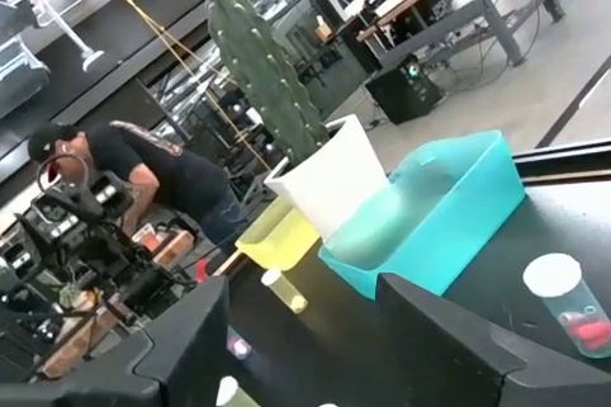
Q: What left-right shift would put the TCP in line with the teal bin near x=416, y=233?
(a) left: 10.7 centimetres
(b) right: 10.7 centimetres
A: b
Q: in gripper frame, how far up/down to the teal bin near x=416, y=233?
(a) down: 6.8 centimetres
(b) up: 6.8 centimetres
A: a
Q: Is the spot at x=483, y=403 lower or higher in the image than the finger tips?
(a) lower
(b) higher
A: a
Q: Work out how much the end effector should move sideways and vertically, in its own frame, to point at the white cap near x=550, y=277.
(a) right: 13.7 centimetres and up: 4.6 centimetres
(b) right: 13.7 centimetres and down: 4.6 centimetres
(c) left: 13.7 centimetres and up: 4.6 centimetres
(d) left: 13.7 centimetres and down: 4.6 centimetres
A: b
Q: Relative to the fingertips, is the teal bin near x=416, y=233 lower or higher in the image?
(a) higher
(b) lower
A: a
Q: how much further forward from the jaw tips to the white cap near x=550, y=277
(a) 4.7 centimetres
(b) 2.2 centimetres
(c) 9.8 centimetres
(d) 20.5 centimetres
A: c
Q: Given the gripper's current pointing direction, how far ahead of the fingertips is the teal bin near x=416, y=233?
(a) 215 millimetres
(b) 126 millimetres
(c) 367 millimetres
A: a
